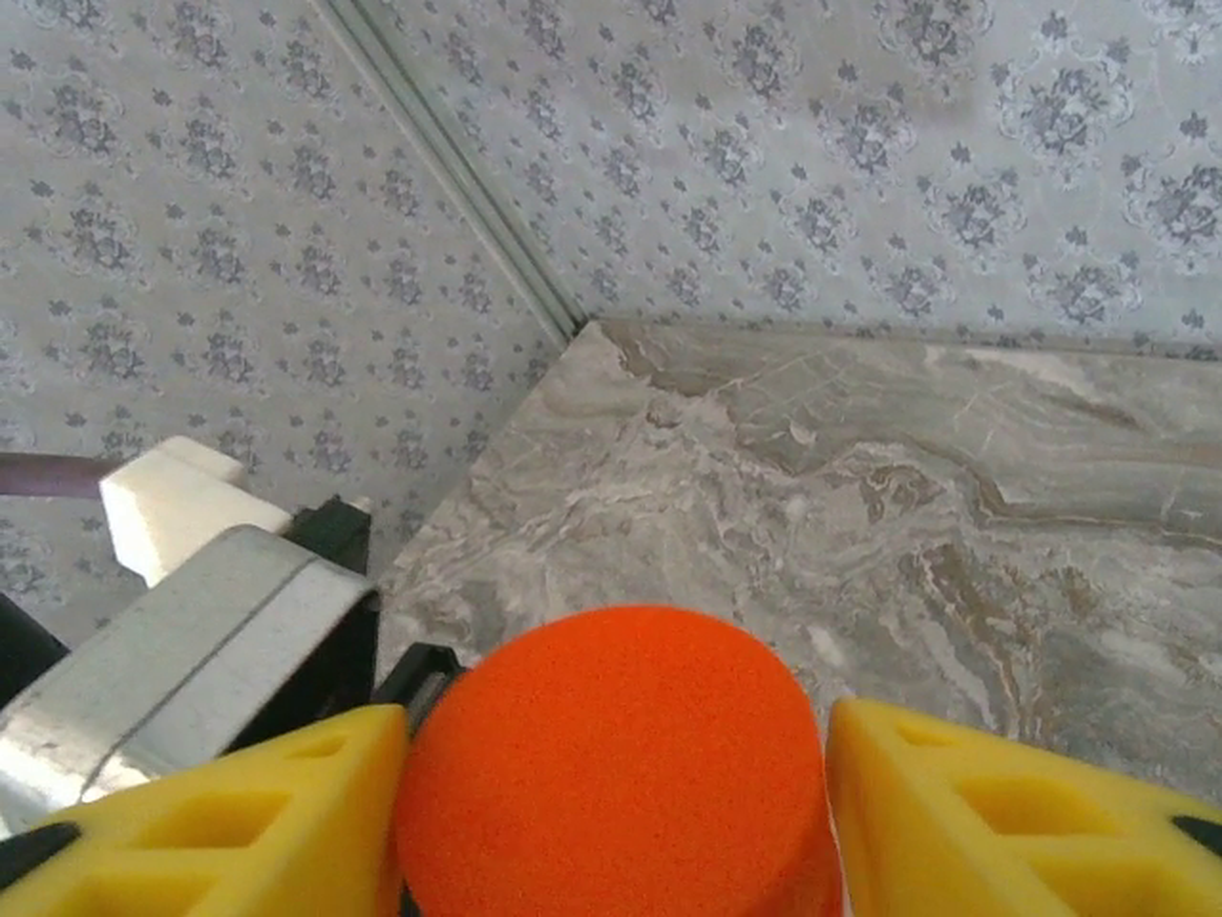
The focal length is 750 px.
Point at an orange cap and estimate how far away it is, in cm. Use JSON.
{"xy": [625, 763], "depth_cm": 7.8}
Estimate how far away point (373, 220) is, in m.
0.725
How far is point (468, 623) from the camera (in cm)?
61.7
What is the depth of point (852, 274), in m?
0.587
